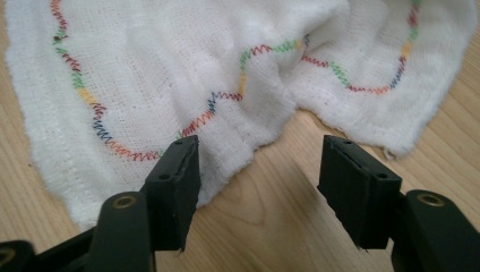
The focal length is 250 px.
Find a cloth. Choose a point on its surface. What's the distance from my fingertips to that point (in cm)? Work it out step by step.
Where the fingertips would meet: at (259, 150), depth ≈ 11.2 cm
Cloth: at (140, 74), depth ≈ 12.3 cm
Forward = object depth - fingertip depth = 12.3 - 11.2 = 1.1 cm
Right of the fingertips ≈ -5.8 cm
Down from the fingertips ≈ -3.7 cm
Distance = √(forward² + right² + down²) = √(1.1² + (-5.8)² + (-3.7)²) = 7.0 cm
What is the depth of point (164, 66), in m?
0.12
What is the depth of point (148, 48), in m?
0.13
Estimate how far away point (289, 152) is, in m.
0.12
